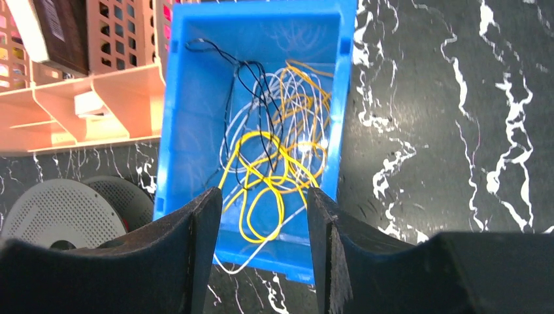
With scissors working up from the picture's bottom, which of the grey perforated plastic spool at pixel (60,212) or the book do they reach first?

The grey perforated plastic spool

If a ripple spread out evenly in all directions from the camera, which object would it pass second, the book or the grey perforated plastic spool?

The grey perforated plastic spool

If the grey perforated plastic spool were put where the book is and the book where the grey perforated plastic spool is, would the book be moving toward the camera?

No

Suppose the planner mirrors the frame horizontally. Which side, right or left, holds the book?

Right

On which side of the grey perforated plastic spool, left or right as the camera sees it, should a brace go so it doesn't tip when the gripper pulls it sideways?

Right

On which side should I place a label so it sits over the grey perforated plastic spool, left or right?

Left

